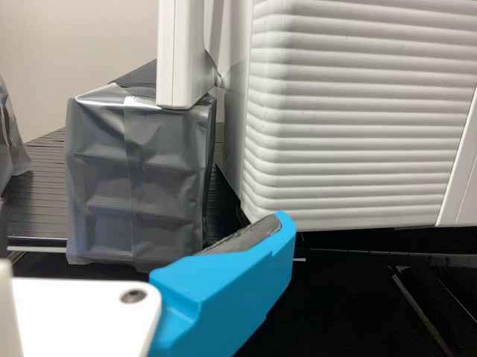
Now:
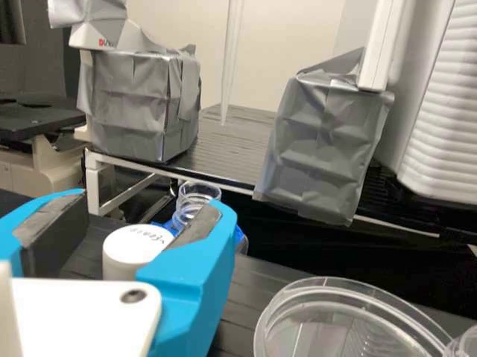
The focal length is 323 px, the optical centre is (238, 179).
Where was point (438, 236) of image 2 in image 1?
[305, 260]
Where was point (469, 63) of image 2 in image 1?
[278, 63]
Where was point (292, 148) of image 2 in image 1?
[99, 192]
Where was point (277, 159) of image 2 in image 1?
[84, 210]
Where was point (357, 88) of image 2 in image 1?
[158, 106]
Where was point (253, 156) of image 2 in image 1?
hidden
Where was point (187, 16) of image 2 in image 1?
[31, 22]
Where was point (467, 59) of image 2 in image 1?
[274, 57]
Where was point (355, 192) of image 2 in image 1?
[195, 234]
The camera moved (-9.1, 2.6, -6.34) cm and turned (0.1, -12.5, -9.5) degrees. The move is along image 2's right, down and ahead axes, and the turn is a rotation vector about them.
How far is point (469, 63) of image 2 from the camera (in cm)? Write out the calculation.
Same point in image 1: (278, 63)
Lens distortion: small
Without the rotation = (278, 63) rotated by (-0.1, 12.5, 9.5) degrees = (373, 71)
Parallax in x = 373 − 469 = -96 px
Pixels from centre = 373 − 238 = 135 px
Depth = (focal length × move right − pixels from centre × move ahead) / parallax = (323 × (-9.1) − 135 × (-6.34)) / (-96) = (-2939.3 − (-855.9)) / (-96) = -2083.4 / (-96) = 21.7 cm
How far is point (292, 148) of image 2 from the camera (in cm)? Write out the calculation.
Same point in image 1: (99, 192)
Lens distortion: small
Without the rotation = (99, 192) rotated by (-0.1, 12.5, 9.5) degrees = (176, 176)
Parallax in x = 176 − 292 = -116 px
Pixels from centre = 176 − 238 = -62 px
Depth = (focal length × move right − pixels from centre × move ahead) / parallax = (323 × (-9.1) − (-62) × (-6.34)) / (-116) = (-2939.3 − 393.08) / (-116) = -3332.38 / (-116) = 28.7 cm
